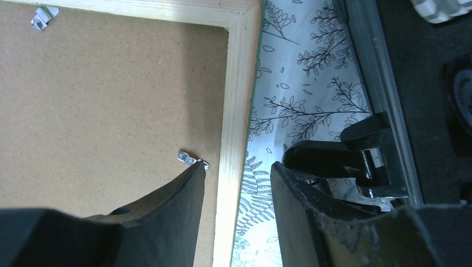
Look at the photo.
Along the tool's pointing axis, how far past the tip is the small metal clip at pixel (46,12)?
About 6.1 cm.

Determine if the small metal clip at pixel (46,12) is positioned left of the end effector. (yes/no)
Yes.

